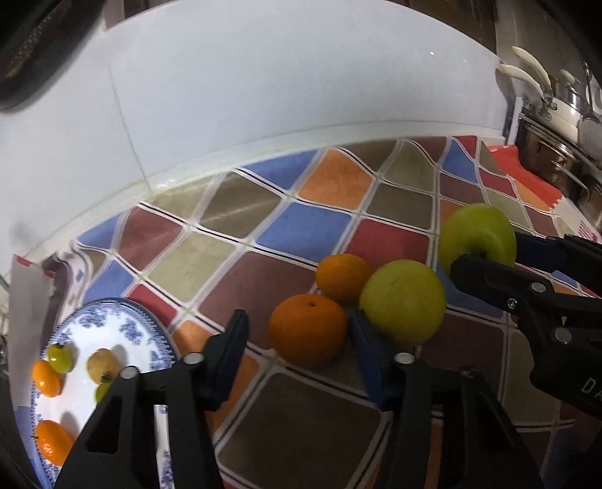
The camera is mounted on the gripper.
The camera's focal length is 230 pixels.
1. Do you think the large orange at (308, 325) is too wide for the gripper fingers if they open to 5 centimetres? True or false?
False
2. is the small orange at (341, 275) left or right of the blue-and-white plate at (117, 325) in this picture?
right
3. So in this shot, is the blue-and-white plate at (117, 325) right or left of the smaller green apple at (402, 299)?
left
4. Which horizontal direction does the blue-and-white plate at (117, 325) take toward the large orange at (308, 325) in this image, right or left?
right
